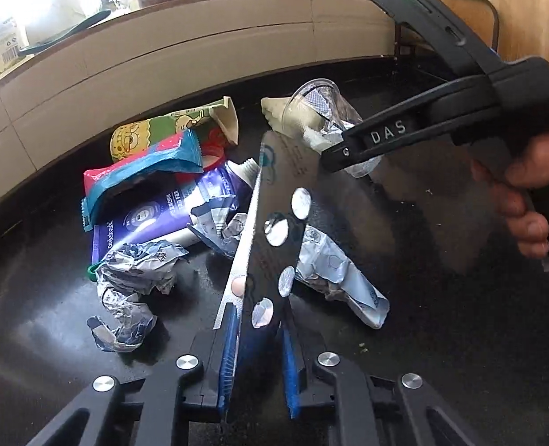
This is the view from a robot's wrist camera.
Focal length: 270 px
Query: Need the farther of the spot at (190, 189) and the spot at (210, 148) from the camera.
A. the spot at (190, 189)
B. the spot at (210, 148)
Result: B
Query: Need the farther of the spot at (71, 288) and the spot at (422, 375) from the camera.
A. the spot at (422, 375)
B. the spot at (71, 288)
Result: B
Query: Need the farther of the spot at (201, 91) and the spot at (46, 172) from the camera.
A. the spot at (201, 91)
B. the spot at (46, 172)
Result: A
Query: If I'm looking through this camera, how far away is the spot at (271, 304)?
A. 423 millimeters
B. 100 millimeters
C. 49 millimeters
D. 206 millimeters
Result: B
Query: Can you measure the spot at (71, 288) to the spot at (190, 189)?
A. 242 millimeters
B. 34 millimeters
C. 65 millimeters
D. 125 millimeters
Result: D
